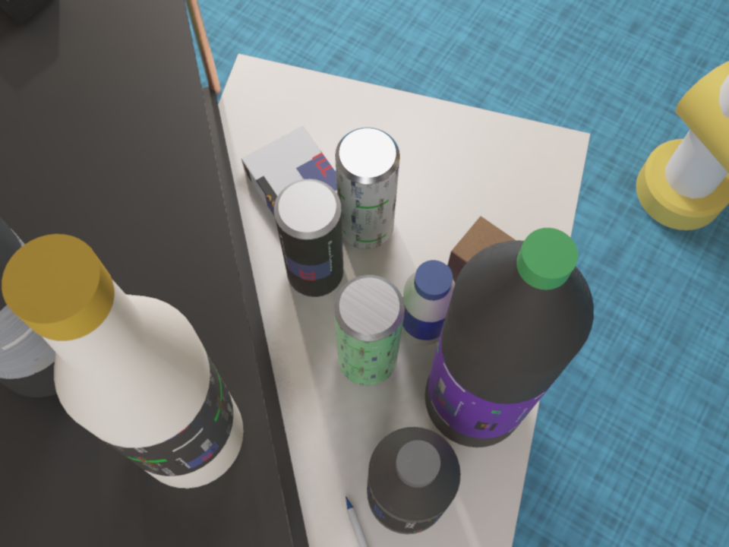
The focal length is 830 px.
Operator: In this picture, how far from the camera is point 719,45? Answer in cm.
Robot: 88.1 cm
Operator: distance from camera to the can at 368,328? Answer in cm.
Robot: 61.5 cm
Operator: Which of point 160,488 and point 709,186 is at the front, depth-wise?
Robot: point 160,488
